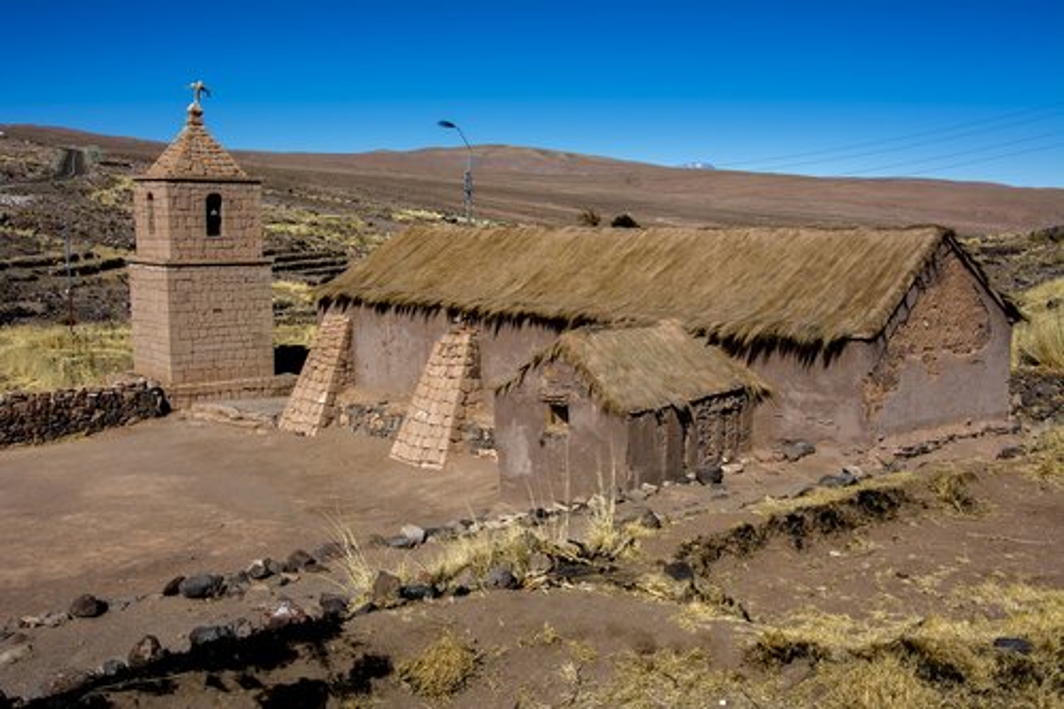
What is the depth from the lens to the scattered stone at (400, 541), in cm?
1149.2
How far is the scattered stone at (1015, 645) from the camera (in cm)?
696.9
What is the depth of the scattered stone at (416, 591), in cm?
851.6
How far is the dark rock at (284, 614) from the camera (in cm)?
873.8
